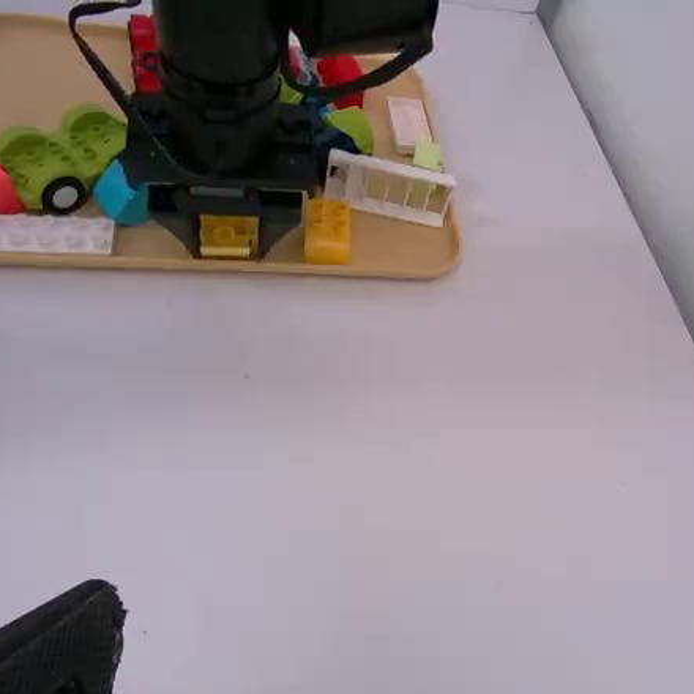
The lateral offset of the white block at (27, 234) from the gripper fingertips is 0.252 m left.
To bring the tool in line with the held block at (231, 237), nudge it left.
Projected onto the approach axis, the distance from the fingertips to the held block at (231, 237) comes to 0.344 m.
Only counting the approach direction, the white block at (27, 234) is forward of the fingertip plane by 0.326 m.
